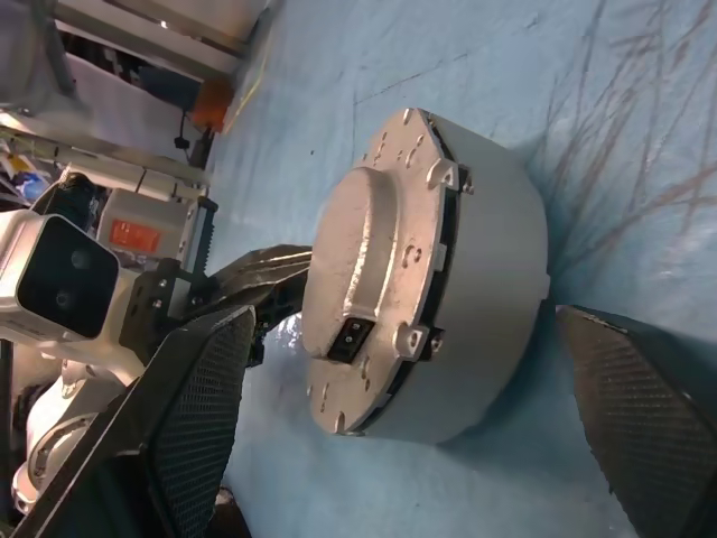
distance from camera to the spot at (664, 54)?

107mm

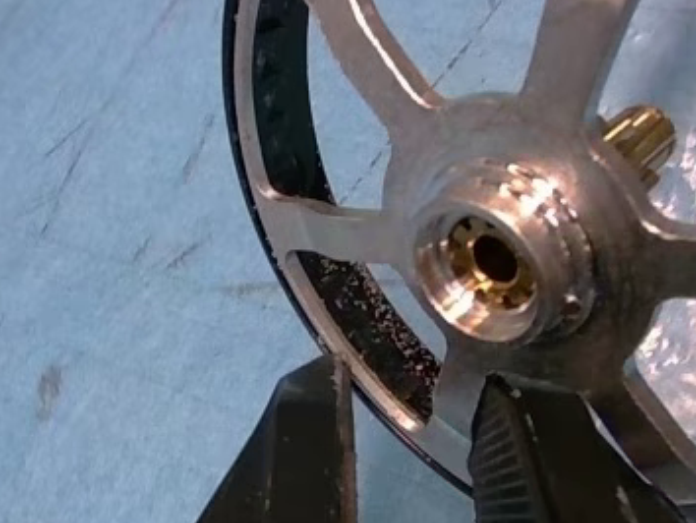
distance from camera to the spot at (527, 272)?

80mm

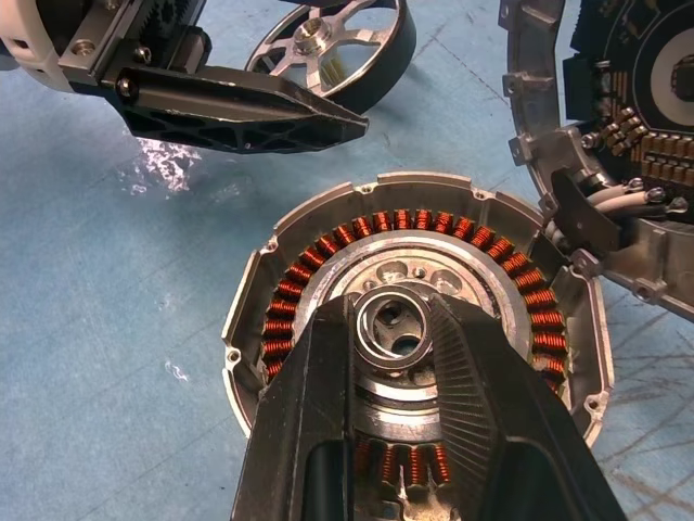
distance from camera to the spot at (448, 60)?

216mm

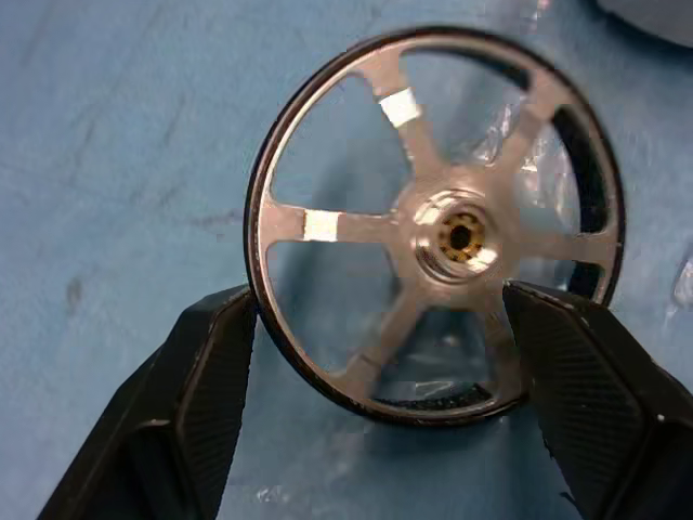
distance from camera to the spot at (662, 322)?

106mm

